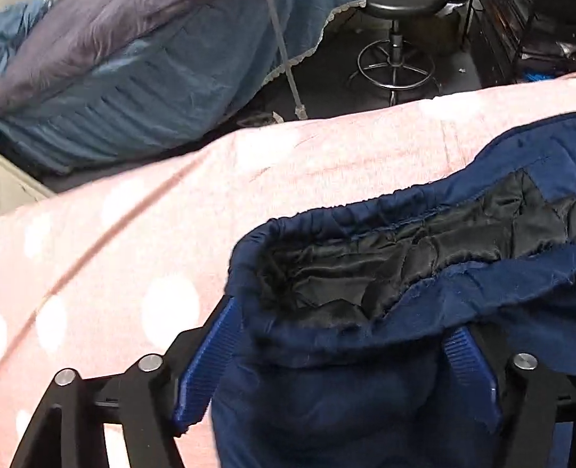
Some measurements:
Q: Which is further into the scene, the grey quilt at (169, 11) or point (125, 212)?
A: The grey quilt at (169, 11) is deeper.
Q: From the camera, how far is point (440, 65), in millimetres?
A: Looks like 1064 millimetres.
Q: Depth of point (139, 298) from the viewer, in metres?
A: That's 0.315 metres.
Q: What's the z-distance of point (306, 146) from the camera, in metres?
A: About 0.328 metres.
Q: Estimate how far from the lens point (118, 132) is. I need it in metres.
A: 1.077 metres from the camera.
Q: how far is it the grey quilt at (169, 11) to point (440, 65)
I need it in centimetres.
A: I'd say 102.1 centimetres.
